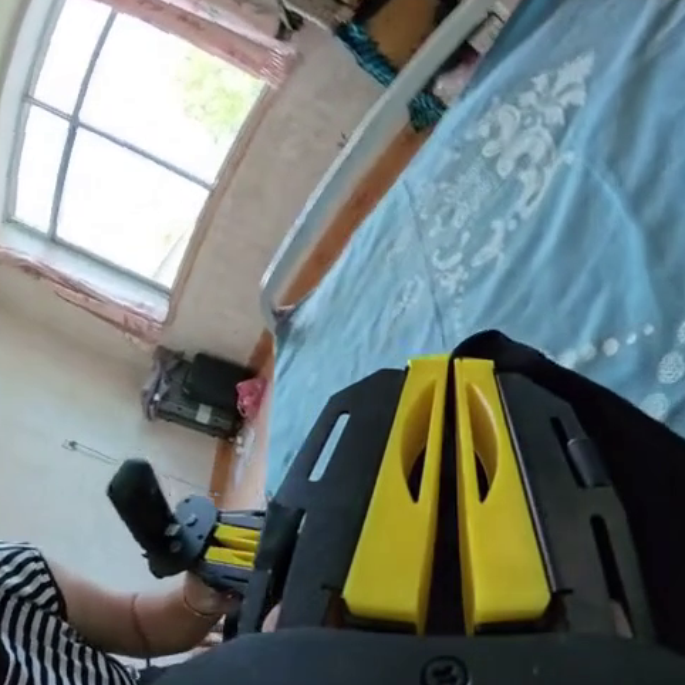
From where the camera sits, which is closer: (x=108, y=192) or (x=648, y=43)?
(x=648, y=43)

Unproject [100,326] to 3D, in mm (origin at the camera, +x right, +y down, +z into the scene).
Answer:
(-2756, -213, 4195)

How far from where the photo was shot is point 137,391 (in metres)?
4.38

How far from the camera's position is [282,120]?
2.87m

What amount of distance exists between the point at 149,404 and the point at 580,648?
4715mm

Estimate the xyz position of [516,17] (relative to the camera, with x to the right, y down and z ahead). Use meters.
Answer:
(0.251, -0.561, 0.504)

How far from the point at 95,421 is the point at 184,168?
2.71m

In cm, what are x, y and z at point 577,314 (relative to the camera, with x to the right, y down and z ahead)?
(16.1, -2.2, 24.3)

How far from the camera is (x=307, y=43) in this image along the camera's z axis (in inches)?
96.80

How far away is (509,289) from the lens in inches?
12.64

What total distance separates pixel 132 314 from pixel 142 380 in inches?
33.32

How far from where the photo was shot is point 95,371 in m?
4.22

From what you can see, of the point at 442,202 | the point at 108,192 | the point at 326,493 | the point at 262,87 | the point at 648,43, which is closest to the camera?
the point at 326,493

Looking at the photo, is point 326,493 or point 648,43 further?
point 648,43

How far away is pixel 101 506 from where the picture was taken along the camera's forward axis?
3465mm

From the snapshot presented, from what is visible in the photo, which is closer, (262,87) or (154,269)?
(262,87)

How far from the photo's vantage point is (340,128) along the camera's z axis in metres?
2.90

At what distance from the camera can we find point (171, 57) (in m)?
2.69

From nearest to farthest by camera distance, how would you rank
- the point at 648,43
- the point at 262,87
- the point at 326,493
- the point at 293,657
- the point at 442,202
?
the point at 293,657 < the point at 326,493 < the point at 648,43 < the point at 442,202 < the point at 262,87

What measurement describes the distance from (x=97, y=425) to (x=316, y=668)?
4.83m

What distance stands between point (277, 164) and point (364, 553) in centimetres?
342.5

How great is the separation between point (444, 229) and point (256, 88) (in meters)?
3.13

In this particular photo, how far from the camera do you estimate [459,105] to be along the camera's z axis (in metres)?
0.60
